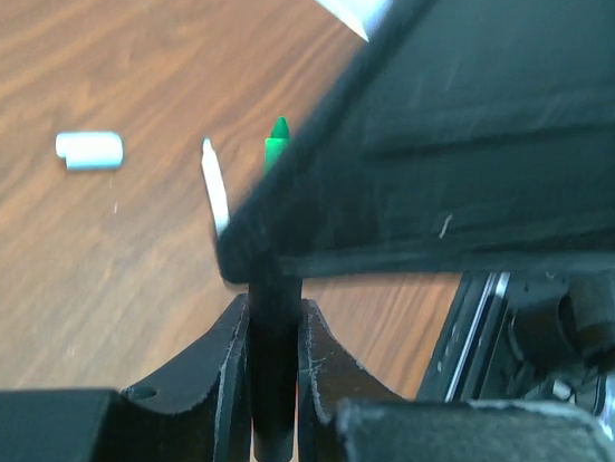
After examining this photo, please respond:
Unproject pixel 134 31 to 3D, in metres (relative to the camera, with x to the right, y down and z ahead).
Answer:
(-0.163, -0.187, 0.406)

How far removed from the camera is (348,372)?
0.280 feet

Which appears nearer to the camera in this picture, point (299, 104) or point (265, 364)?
point (265, 364)

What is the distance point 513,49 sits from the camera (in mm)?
63

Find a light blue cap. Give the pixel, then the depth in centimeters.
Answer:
(89,150), 32.4 centimeters

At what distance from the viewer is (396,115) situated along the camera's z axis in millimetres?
67

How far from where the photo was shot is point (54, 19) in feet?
1.244

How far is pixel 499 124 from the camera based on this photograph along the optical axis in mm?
66

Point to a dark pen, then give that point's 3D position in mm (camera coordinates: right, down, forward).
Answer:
(272, 378), at (-9, 40, 117)

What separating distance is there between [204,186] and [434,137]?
1.038ft

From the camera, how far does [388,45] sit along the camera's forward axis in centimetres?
6.4

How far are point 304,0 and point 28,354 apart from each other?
1.529ft

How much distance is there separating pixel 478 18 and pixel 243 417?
0.299 feet

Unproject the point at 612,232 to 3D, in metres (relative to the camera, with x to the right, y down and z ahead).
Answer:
(0.048, 0.000, 0.068)

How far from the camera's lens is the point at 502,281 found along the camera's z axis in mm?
448

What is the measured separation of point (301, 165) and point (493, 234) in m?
0.034

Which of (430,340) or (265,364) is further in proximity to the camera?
(430,340)

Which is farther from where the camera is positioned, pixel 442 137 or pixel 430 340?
pixel 430 340

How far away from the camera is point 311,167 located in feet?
0.234
